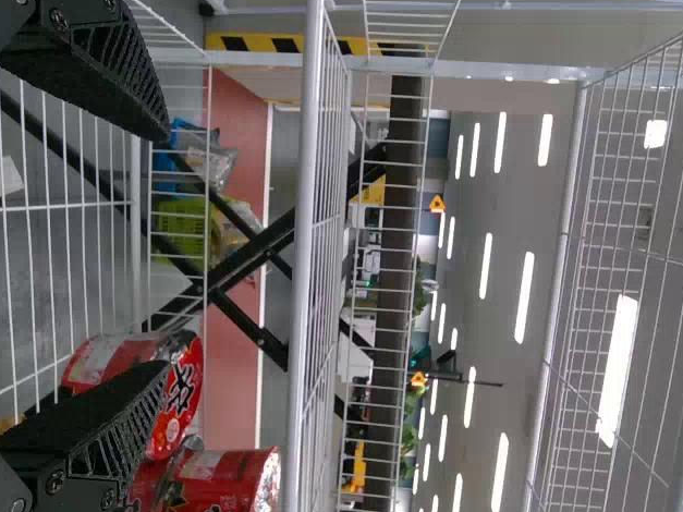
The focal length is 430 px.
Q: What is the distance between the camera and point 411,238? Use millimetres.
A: From the viewpoint of this photo, point 411,238 is 501 mm away.
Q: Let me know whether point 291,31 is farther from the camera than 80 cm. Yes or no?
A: Yes.
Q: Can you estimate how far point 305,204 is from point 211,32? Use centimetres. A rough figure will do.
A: Point 305,204 lies at a distance from point 211,32 of about 153 cm.
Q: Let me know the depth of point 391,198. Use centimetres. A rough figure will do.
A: The camera sees point 391,198 at a depth of 50 cm.
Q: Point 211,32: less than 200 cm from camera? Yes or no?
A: Yes.
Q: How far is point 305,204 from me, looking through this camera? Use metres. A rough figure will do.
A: Point 305,204 has a depth from the camera of 0.27 m.
